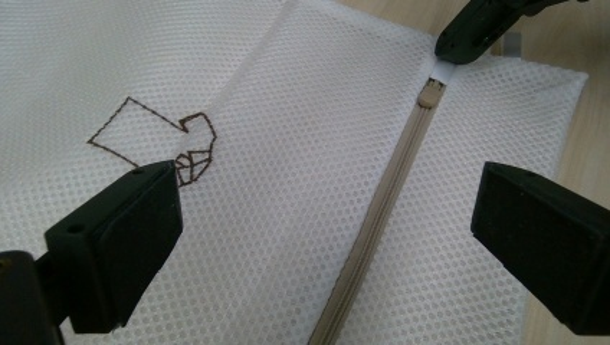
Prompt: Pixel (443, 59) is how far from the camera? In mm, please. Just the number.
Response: 204

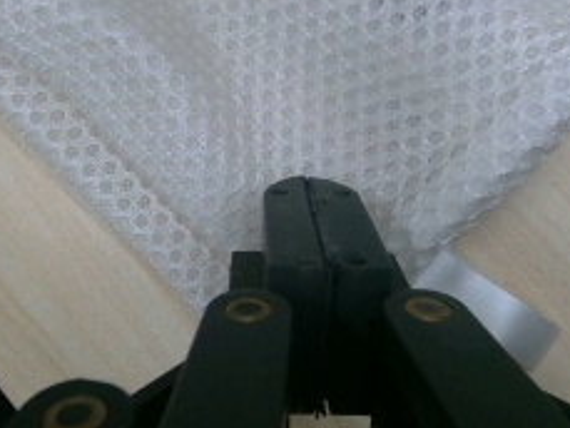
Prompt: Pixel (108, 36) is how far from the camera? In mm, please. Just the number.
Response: 112

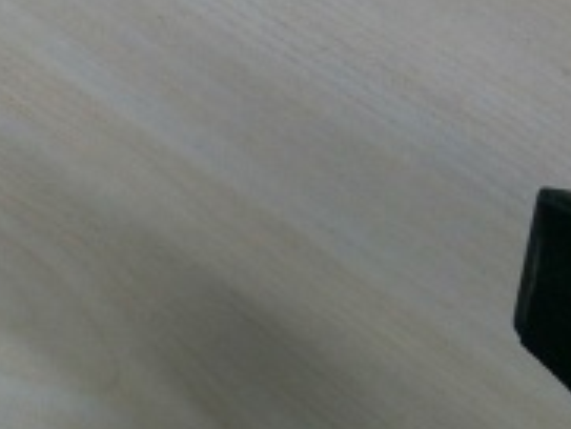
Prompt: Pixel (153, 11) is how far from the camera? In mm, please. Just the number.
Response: 150

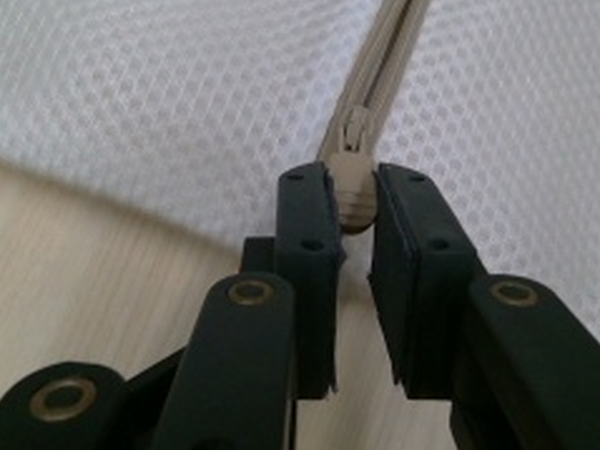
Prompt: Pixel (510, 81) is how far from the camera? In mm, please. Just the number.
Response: 144

